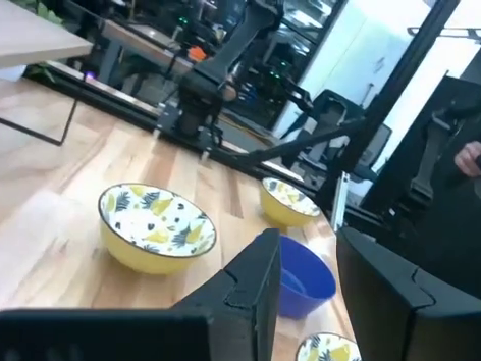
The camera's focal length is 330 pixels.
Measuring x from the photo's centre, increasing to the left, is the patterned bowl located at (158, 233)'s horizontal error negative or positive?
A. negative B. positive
B
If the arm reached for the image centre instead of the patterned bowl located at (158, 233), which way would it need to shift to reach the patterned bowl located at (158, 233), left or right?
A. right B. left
B
